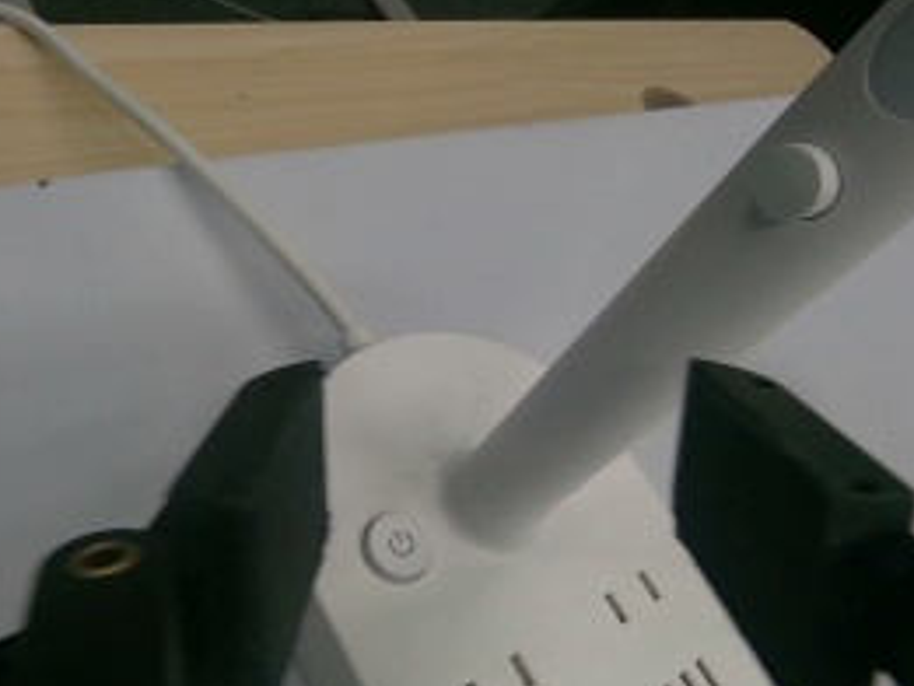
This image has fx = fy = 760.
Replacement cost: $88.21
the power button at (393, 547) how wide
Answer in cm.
1.4cm
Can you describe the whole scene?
A white device with a power button, outlet slots and a slanted arm sits on a white surface, with a white cord running from its back. Behind it is a strip of light wood. Two dark gripper fingers reach in from the left and right sides.
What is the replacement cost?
The replacement cost is $88.21.
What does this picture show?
It shows a close view of a white power-strip-like base with a thick arm rising from it, seen between two dark gripper fingers.
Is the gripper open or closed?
The gripper is open, with its two dark fingers apart.
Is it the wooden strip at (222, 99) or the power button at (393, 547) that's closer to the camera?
The power button
